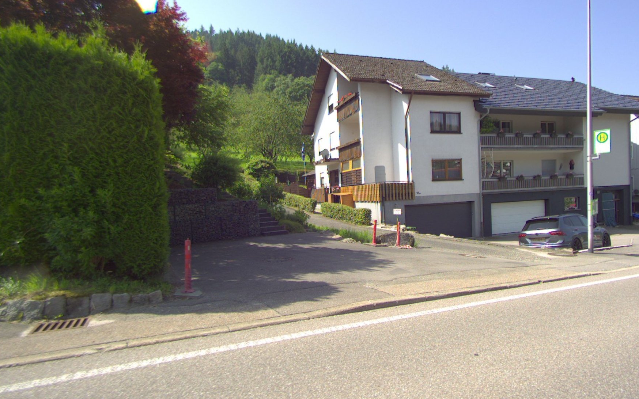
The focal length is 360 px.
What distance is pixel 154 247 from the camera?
5810 mm

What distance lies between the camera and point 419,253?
946cm

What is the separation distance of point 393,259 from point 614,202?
97.7ft

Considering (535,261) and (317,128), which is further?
(317,128)

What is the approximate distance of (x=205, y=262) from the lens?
26.3ft

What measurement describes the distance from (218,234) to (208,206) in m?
0.98

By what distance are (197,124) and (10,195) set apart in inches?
427

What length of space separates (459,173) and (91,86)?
2050cm

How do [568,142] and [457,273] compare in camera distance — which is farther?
[568,142]

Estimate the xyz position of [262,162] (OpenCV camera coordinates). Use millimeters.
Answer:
(-6020, -3777, 38665)

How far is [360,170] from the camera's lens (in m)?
22.5

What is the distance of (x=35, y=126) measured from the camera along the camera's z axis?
16.6 feet

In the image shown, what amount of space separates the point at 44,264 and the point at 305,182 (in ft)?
122

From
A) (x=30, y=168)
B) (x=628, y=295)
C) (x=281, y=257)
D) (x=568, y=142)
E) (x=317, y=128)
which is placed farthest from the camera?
(x=317, y=128)

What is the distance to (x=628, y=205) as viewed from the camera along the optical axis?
2821cm

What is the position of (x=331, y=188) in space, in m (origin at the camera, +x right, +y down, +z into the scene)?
(0.85, -0.75, 25.99)

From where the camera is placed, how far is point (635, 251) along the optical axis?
11012mm

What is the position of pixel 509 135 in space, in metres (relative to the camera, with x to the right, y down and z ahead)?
(12.35, -4.01, 22.98)

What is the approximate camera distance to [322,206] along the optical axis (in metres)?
22.8

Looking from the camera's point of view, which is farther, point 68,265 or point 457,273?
point 457,273

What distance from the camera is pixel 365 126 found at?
22.4 meters

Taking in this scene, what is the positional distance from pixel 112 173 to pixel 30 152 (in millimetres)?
970

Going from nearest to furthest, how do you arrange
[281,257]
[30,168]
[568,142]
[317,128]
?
[30,168] → [281,257] → [568,142] → [317,128]
